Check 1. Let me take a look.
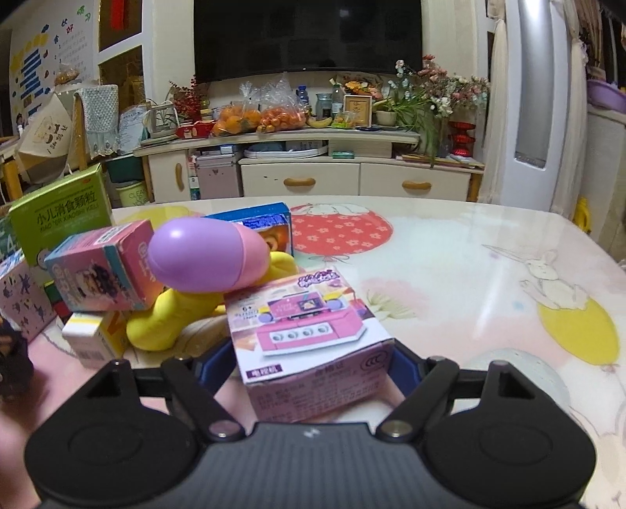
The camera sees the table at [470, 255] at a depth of 0.287 metres.
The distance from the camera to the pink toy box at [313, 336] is 0.113 metres.
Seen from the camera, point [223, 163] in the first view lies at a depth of 1.239 metres.
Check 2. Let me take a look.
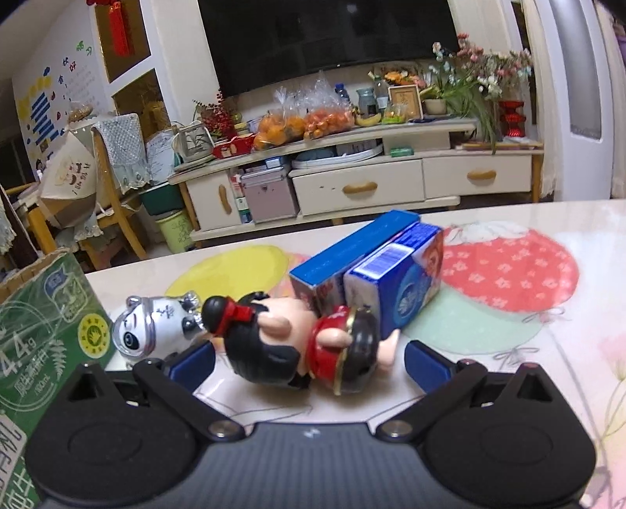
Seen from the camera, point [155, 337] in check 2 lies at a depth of 0.175 metres.
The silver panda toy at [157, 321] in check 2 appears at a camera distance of 0.178 metres.
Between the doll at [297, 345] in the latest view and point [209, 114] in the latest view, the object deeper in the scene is point [209, 114] in the latest view.
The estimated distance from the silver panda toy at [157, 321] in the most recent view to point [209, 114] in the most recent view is 1.485 metres.
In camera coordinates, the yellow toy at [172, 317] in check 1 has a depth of 0.162 metres.
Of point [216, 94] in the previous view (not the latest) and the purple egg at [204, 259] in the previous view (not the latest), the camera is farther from point [216, 94] in the previous view (not the latest).
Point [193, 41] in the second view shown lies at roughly 1.099 metres from the camera.
